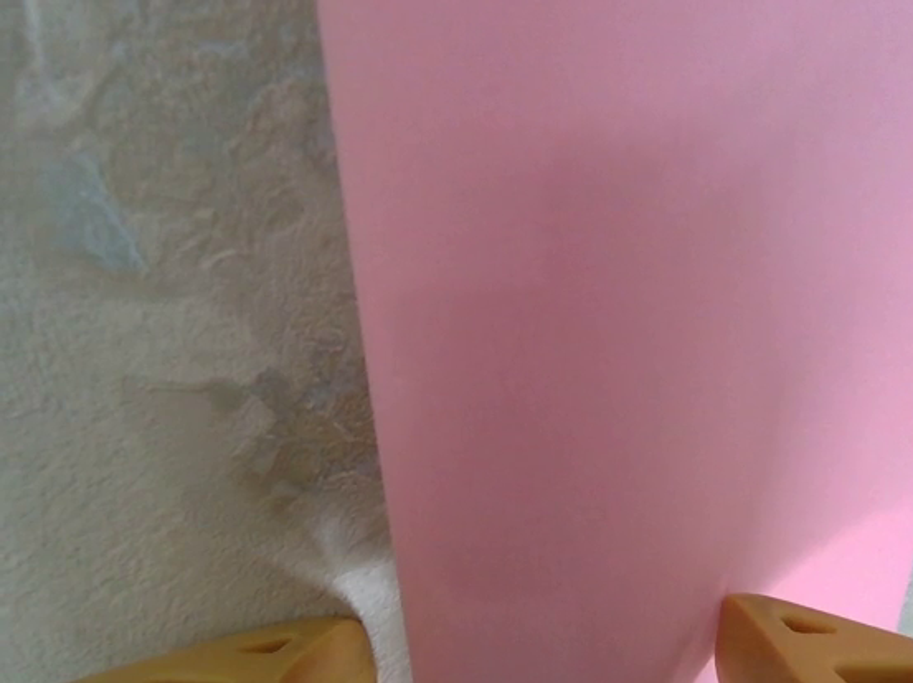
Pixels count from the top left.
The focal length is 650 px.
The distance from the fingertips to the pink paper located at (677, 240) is 0.058m.
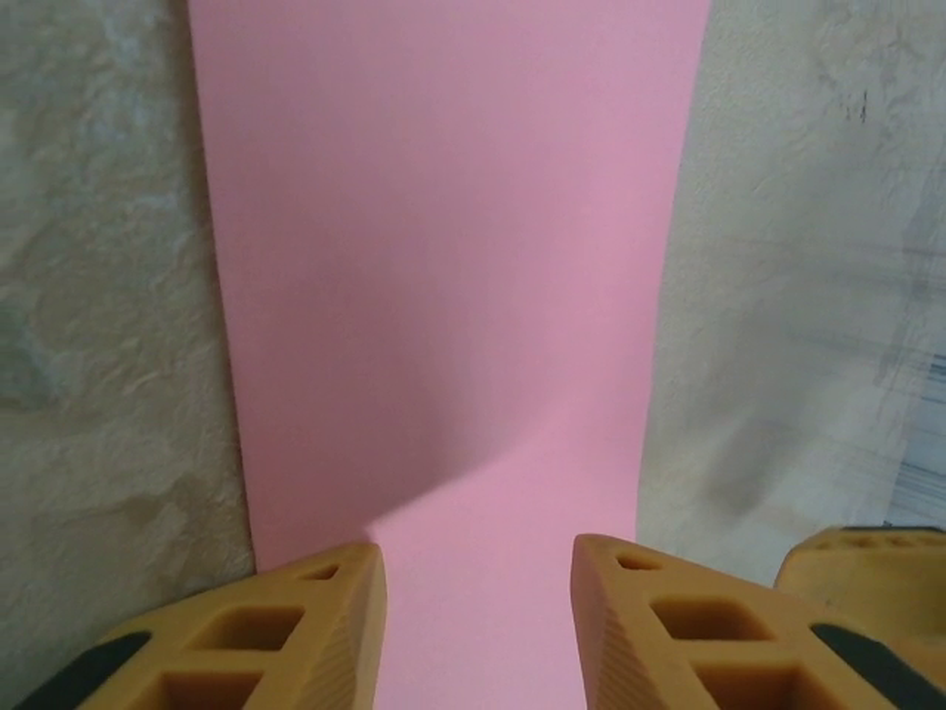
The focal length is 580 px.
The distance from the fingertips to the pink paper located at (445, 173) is 0.061m.
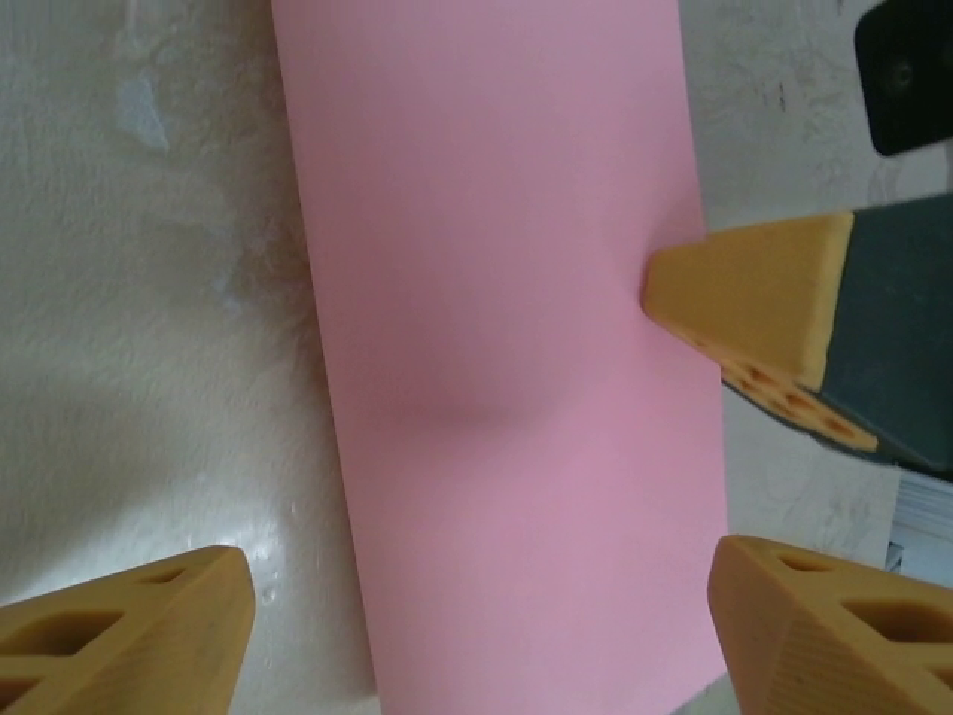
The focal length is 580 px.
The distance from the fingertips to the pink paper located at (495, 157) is 0.074m.
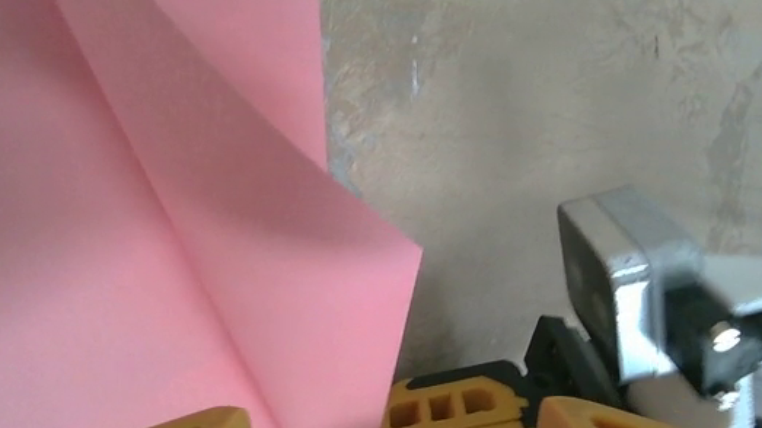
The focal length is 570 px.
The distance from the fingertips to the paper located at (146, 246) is 0.070m.
